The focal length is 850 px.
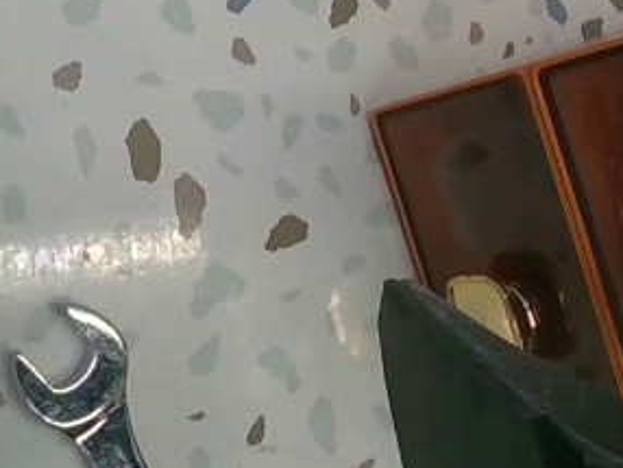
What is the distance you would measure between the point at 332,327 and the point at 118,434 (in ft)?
0.289

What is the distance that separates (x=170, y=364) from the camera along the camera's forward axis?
0.270 meters

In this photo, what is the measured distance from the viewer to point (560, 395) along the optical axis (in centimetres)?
9.8

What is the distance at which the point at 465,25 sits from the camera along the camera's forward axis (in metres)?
0.365

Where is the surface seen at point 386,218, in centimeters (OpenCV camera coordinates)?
(2.8, -0.6, 32.9)

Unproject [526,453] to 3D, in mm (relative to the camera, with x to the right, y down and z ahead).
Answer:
(21, 21, 88)

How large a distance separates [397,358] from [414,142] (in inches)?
7.18

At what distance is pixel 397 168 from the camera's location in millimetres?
325

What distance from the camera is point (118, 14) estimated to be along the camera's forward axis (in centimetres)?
26.7

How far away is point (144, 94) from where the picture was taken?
271 mm

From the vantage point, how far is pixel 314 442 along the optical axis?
0.988 feet

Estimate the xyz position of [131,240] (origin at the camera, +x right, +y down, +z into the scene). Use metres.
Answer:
(-0.057, 0.002, 0.265)

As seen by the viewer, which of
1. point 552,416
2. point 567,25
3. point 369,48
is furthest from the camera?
point 567,25

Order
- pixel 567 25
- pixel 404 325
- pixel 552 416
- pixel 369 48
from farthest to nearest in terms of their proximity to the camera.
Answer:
pixel 567 25 → pixel 369 48 → pixel 404 325 → pixel 552 416

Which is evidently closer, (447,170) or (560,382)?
(560,382)

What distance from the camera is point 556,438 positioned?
0.279ft

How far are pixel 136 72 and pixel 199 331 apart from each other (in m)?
0.087

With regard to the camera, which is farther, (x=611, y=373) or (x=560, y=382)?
(x=611, y=373)

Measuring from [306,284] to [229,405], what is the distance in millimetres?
51

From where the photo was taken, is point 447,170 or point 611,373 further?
point 447,170

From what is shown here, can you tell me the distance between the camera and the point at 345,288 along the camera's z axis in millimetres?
315

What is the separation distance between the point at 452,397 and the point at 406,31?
0.255 meters

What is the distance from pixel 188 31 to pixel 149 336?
0.337ft
